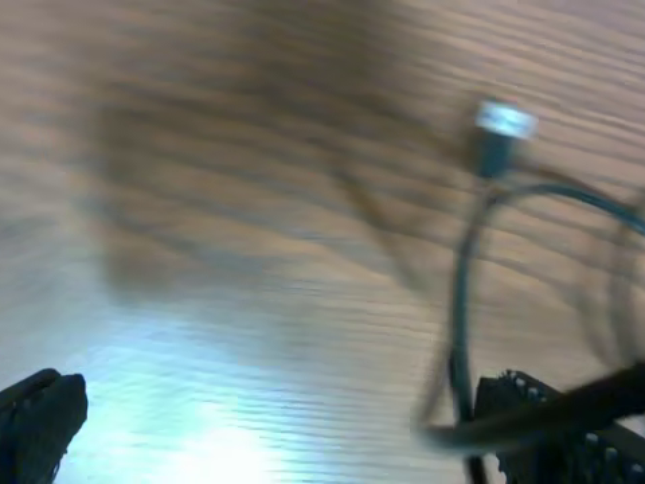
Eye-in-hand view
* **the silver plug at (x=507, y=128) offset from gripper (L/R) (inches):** 4.0 right
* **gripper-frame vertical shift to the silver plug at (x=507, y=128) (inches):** 1.3 up
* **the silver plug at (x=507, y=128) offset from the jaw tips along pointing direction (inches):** 5.0
